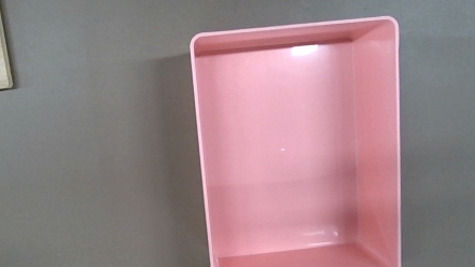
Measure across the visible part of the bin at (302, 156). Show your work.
True size ≈ 25.6 cm
Edges: (201, 166), (398, 148)
Size in the image = √((398 − 201)² + (166 − 148)²) = 198 px
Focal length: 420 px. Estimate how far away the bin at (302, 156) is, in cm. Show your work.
Depth = focal length × true size ÷ size in the image = 420 × 25.6 ÷ 198 = 54.3 cm
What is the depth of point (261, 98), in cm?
58.0
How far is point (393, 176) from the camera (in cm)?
51.5
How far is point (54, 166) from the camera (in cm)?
58.6
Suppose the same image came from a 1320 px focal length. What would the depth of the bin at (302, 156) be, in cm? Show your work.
Depth = focal length × true size ÷ size in the image = 1320 × 25.6 ÷ 198 = 170.7 cm
